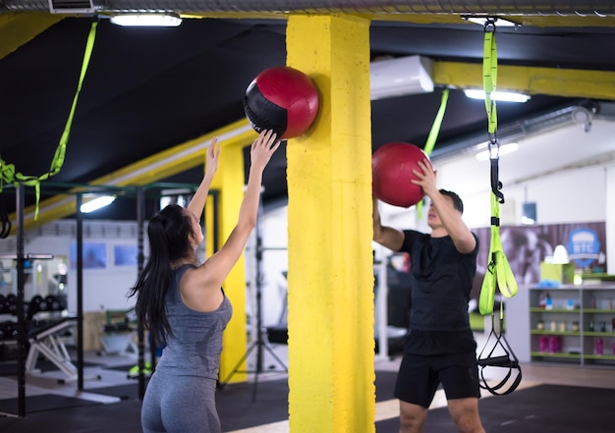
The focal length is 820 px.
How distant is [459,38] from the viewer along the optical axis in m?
6.41

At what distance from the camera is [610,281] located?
10.9 metres

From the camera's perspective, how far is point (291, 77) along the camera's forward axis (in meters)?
4.00

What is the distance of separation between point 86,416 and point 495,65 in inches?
186

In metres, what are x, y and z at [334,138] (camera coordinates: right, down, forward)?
(0.14, -0.39, 4.17)

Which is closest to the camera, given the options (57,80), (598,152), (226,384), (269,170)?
(57,80)

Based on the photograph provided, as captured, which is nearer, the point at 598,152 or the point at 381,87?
the point at 381,87

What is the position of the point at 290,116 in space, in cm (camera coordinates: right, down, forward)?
(-8, -48, 393)

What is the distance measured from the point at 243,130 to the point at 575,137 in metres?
6.39

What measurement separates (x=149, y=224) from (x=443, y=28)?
3.87m

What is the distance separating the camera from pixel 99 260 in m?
14.1

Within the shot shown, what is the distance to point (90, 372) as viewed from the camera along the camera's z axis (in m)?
9.94

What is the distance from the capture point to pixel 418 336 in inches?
156

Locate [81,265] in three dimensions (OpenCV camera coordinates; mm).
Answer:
(-2231, 484, 8125)

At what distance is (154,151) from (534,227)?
7.70 meters

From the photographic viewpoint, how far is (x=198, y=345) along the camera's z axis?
2.73 meters

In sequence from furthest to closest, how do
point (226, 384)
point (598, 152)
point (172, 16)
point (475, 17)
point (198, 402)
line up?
point (598, 152), point (226, 384), point (172, 16), point (475, 17), point (198, 402)

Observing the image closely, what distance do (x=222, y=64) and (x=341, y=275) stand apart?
4.04 m

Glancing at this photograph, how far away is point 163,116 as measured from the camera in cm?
893

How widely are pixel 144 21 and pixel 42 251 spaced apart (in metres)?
8.97

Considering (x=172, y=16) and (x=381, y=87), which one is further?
(x=381, y=87)

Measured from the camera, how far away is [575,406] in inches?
278

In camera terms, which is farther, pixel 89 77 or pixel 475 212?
pixel 475 212
